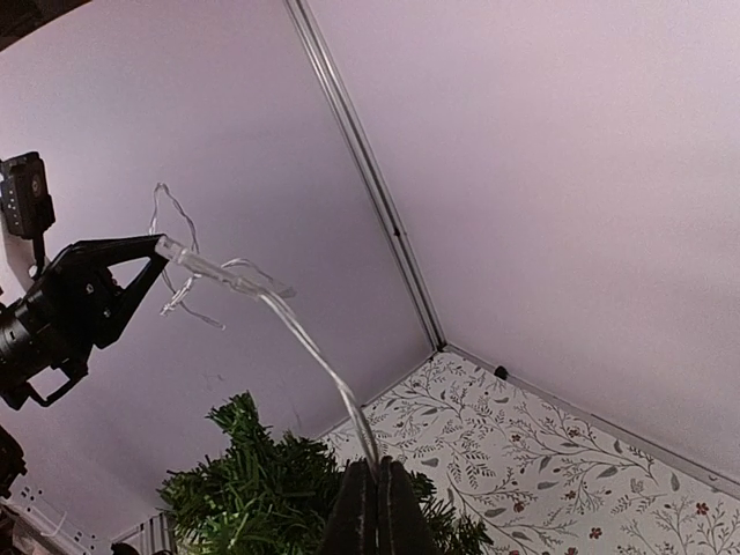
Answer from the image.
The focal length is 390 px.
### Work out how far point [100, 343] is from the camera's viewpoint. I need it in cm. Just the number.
22.6

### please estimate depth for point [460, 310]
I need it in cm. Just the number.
75.9

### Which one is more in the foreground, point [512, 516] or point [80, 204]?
point [512, 516]

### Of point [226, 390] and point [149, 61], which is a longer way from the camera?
point [226, 390]

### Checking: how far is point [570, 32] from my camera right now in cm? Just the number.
28.9

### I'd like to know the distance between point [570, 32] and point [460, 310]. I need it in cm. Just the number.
55.6

